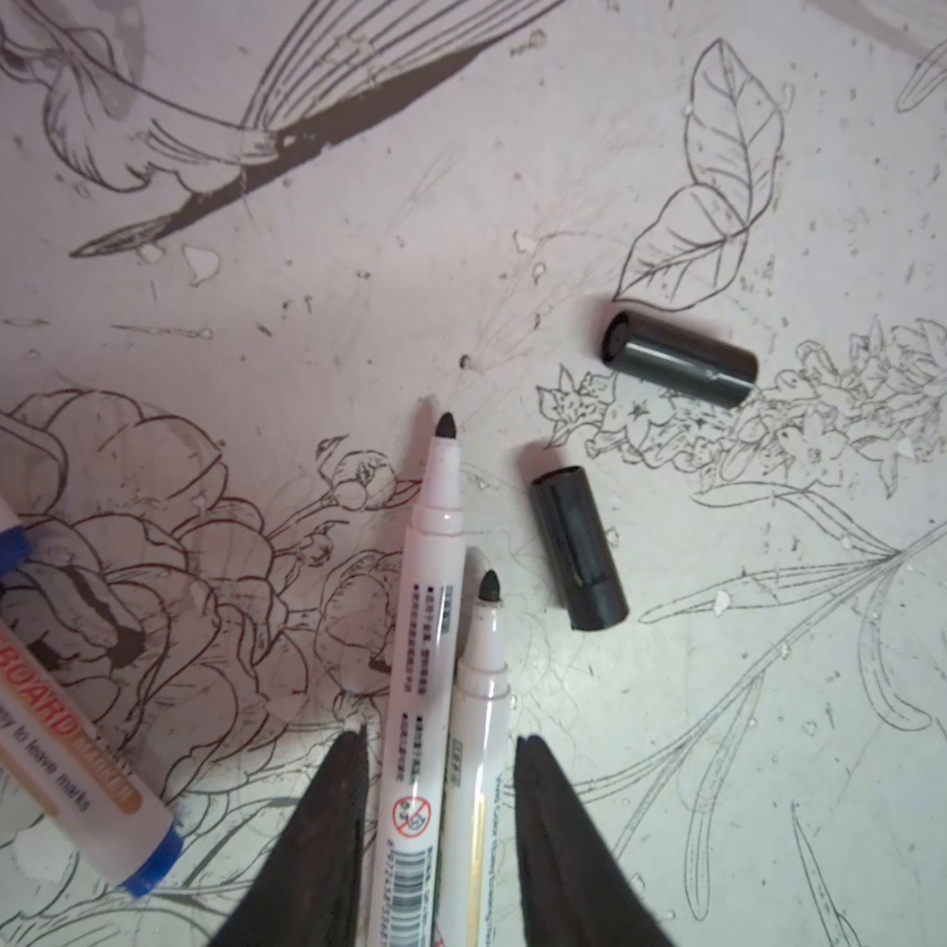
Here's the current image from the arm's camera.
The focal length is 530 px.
Identify whether the end effector should move up or down in the wrist image to point at the blue cap near (146, 879).
Down, in the image.
How far is the white pen near (414, 728) from the end effector fingertips?
Roughly 0.021 m.
left shift needed to align gripper with the blue cap near (146, 879)?
Yes.
